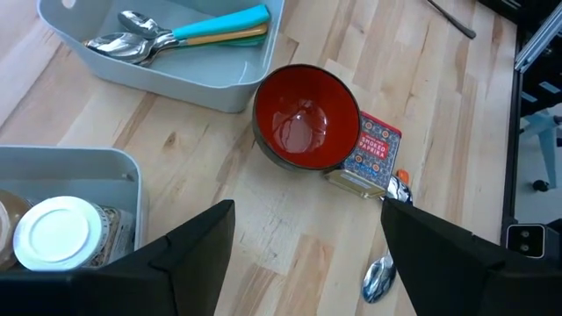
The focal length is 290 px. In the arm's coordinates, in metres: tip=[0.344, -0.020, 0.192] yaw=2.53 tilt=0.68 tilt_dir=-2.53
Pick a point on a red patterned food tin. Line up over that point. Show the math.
Red patterned food tin: pixel (362, 175)
Going straight down, the gripper lands at: (240, 231)
Gap right in the image ≈ 0.121 m
Gap up in the image ≈ 0.059 m
Image right, in the arm's axes = (cos(yaw), sin(yaw)) = (cos(2.53), sin(2.53)) = (-0.819, 0.574)
Image up, in the arm's axes = (-sin(yaw), cos(yaw)) = (-0.574, -0.819)
Move = gap right × image right + gap up × image up = 0.121 × (-0.819, 0.574) + 0.059 × (-0.574, -0.819) = (-0.133, 0.021) m
Target = tip + move = (0.344, -0.020) + (-0.133, 0.021) = (0.211, 0.001) m
Distance to move = √((-0.133)² + 0.021²) = 0.135 m
Lined up to begin with (within 0.02 m)? 0.135 ≥ 0.02, so no
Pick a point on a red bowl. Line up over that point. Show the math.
Red bowl: pixel (307, 117)
Going straight down, the gripper lands at: (240, 231)
Gap right in the image ≈ 0.064 m
Gap up in the image ≈ 0.124 m
Image right, in the arm's axes = (cos(yaw), sin(yaw)) = (cos(2.53), sin(2.53)) = (-0.819, 0.574)
Image up, in the arm's axes = (-sin(yaw), cos(yaw)) = (-0.574, -0.819)
Move = gap right × image right + gap up × image up = 0.064 × (-0.819, 0.574) + 0.124 × (-0.574, -0.819) = (-0.124, -0.065) m
Target = tip + move = (0.344, -0.020) + (-0.124, -0.065) = (0.220, -0.085) m
Distance to move = √((-0.124)² + (-0.065)²) = 0.140 m
Lined up to begin with (within 0.02 m)? 0.140 ≥ 0.02, so no
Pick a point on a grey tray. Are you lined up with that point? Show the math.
Grey tray: pixel (209, 75)
Going straight down, the gripper lands at: (240, 231)
Gap right in the image ≈ -0.046 m
Gap up in the image ≈ 0.178 m
Image right, in the arm's axes = (cos(yaw), sin(yaw)) = (cos(2.53), sin(2.53)) = (-0.819, 0.574)
Image up, in the arm's axes = (-sin(yaw), cos(yaw)) = (-0.574, -0.819)
Move = gap right × image right + gap up × image up = -0.046 × (-0.819, 0.574) + 0.178 × (-0.574, -0.819) = (-0.064, -0.172) m
Target = tip + move = (0.344, -0.020) + (-0.064, -0.172) = (0.280, -0.192) m
Distance to move = √((-0.064)² + (-0.172)²) = 0.184 m
Lined up (within 0.02 m)? 0.184 ≥ 0.02, so no
